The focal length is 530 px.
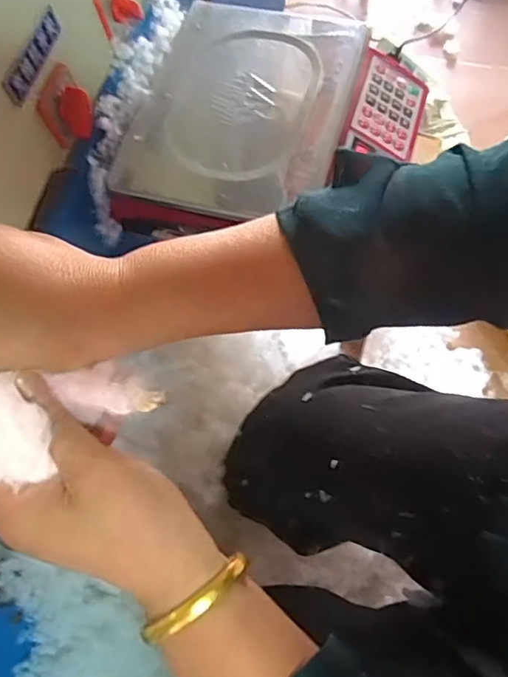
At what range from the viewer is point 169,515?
0.855 ft

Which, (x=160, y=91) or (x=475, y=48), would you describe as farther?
(x=475, y=48)

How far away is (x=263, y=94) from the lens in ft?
1.996

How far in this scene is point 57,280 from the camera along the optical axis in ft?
0.831

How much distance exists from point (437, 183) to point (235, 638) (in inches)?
9.65

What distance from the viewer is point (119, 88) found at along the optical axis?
24.20 inches

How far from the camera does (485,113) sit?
1346 mm

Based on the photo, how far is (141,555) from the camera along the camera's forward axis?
0.249 meters

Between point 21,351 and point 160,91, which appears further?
point 160,91

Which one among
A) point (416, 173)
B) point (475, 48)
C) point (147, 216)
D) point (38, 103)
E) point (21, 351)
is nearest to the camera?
point (21, 351)

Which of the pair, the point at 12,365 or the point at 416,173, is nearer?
the point at 12,365

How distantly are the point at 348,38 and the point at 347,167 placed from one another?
439 millimetres

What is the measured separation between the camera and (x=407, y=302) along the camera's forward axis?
30.2 centimetres

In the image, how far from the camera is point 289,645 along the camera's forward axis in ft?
0.864

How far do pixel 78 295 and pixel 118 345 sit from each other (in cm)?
3.0

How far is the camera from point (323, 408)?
0.444 metres

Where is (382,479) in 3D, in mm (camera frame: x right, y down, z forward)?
(102, 112, 413)

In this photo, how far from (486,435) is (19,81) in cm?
50.7

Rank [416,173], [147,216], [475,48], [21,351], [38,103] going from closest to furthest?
[21,351] < [416,173] < [38,103] < [147,216] < [475,48]

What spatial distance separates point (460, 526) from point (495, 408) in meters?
0.108

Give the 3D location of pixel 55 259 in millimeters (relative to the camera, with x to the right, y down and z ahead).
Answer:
(-94, -37, 261)

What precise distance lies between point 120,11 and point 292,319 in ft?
1.665

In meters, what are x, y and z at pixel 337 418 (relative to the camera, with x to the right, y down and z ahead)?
(0.071, 0.067, 0.439)
